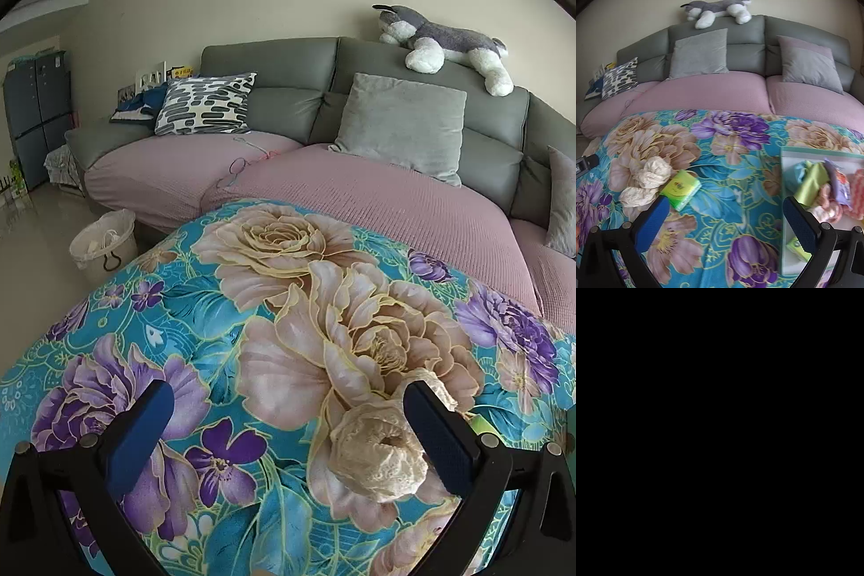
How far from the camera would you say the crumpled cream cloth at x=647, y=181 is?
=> 21.2 centimetres
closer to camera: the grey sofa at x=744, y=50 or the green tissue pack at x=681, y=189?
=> the green tissue pack
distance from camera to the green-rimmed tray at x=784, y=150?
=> 25.5 centimetres
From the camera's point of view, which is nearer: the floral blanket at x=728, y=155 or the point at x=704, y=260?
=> the point at x=704, y=260
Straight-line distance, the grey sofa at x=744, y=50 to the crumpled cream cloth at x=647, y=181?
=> 94.8 centimetres
